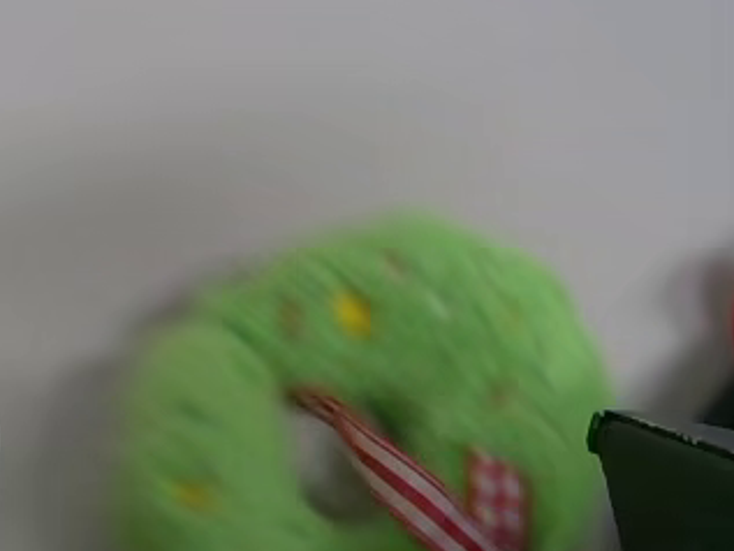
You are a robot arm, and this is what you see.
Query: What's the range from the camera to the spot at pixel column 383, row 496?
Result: 10.7 cm.
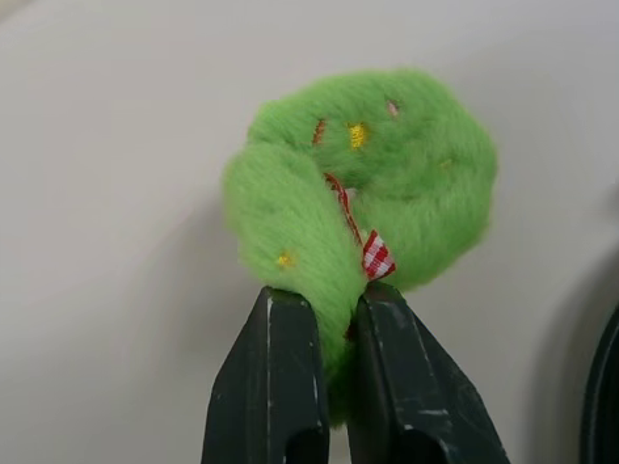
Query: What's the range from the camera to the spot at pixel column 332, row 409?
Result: 8.0 cm.
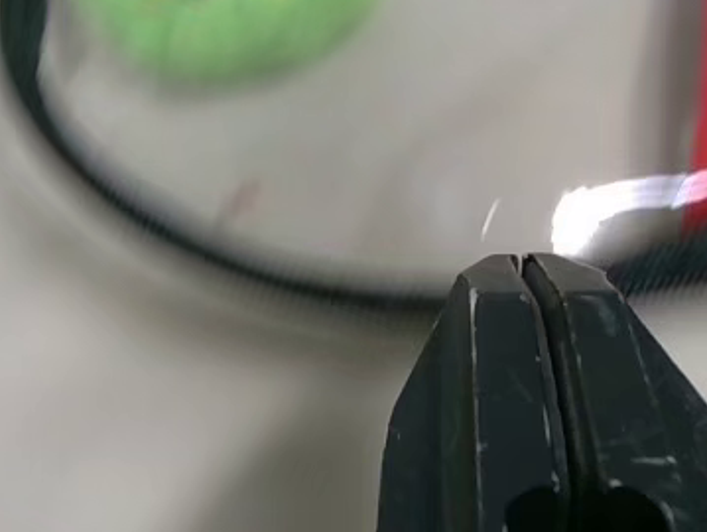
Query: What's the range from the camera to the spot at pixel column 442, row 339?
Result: 7.7 cm.
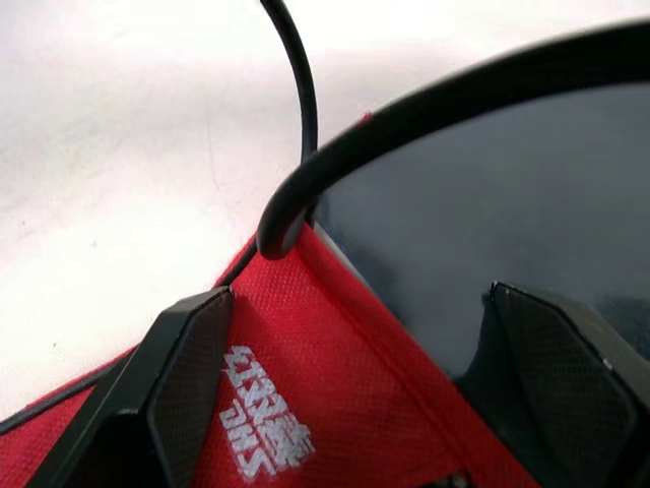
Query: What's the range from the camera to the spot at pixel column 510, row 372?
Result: 9.2 cm.
